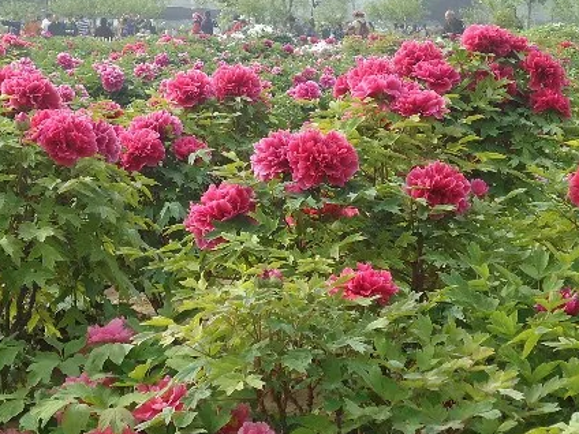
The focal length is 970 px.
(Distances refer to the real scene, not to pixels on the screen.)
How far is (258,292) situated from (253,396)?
1.15ft

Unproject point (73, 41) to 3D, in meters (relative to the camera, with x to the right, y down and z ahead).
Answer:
(-4.43, -3.60, 20.14)

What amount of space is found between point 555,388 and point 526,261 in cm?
93

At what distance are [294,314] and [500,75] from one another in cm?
302

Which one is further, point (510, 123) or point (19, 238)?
point (510, 123)

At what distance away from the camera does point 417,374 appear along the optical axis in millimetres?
2553

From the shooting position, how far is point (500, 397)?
2.63 m

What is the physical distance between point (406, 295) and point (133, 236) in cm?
107

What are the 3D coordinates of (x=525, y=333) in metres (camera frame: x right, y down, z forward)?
(0.65, 0.32, 2.66)

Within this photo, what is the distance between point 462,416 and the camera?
8.08ft

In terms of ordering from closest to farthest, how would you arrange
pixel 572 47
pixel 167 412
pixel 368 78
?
pixel 167 412, pixel 368 78, pixel 572 47

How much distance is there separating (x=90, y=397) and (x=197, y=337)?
1.44ft

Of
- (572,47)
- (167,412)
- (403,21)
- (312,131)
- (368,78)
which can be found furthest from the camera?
(403,21)

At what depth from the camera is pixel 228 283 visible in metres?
2.83

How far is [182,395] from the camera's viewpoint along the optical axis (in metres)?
2.68

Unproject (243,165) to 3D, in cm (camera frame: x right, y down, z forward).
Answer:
(-17, -20, 372)

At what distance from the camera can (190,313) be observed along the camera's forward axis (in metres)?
3.77

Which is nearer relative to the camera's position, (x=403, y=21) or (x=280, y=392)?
(x=280, y=392)

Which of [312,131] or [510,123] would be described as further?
[510,123]

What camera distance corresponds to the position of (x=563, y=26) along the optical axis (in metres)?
22.5

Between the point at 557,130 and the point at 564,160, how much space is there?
17cm

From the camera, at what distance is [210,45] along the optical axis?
18481 mm

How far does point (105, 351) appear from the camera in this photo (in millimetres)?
3113
